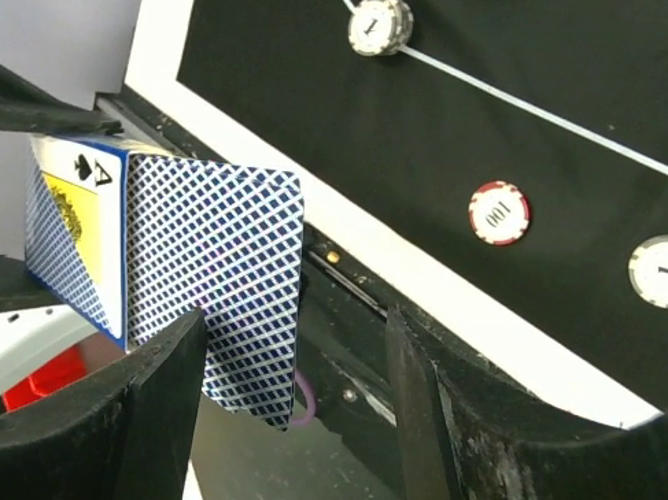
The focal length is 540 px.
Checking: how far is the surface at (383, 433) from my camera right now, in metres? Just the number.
0.449

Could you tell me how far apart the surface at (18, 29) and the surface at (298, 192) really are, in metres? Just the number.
0.583

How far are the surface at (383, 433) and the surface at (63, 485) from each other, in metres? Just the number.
0.410

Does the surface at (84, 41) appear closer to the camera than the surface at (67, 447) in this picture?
no

